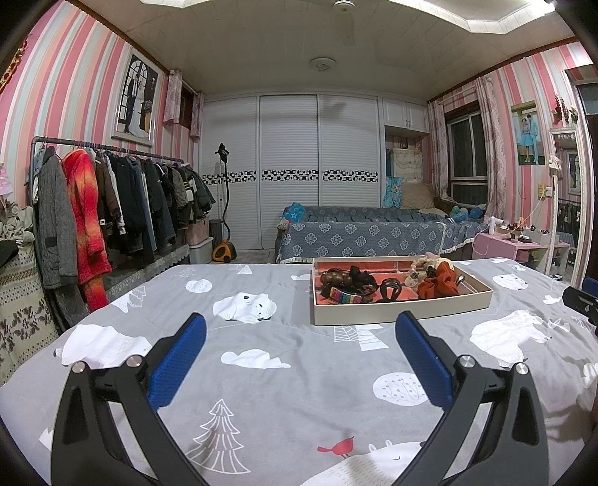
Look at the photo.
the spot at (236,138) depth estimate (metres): 3.3
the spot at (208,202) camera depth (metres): 2.5
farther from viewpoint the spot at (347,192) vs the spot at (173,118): spot at (347,192)
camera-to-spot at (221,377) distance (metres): 0.2
